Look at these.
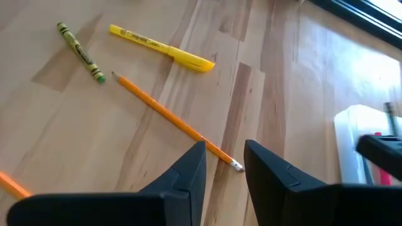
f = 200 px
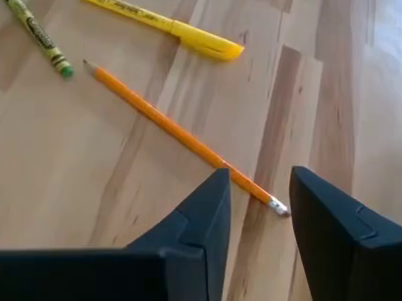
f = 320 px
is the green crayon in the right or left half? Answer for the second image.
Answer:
left
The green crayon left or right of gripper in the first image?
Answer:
left
